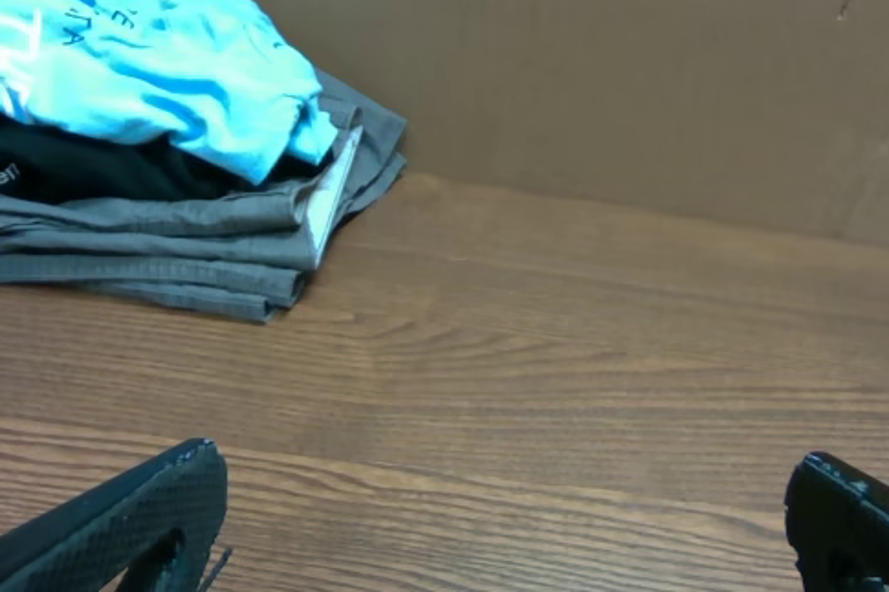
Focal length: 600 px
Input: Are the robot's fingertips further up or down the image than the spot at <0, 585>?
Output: up
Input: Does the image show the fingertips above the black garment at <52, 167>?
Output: no
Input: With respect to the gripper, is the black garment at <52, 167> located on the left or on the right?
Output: left
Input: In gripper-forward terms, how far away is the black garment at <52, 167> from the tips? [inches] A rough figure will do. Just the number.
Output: 10
